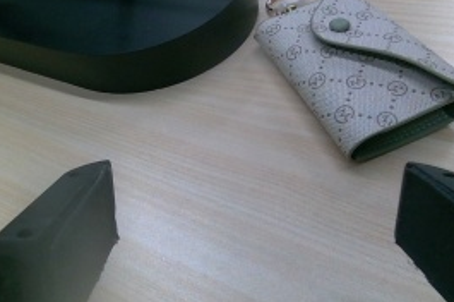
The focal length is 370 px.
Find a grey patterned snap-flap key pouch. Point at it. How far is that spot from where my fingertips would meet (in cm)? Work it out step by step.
Where the fingertips would meet: pixel (251, 179), depth ≈ 11.2 cm
Grey patterned snap-flap key pouch: pixel (382, 91), depth ≈ 16.6 cm
Forward = object depth - fingertip depth = 16.6 - 11.2 = 5.4 cm
Right of the fingertips ≈ 6.3 cm
Down from the fingertips ≈ -3.6 cm
Straight-line distance = √(forward² + right² + down²) = √(5.4² + 6.3² + (-3.6)²) = 9.0 cm
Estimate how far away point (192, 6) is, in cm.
26.9
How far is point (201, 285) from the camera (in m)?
0.147
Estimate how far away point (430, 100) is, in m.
0.160
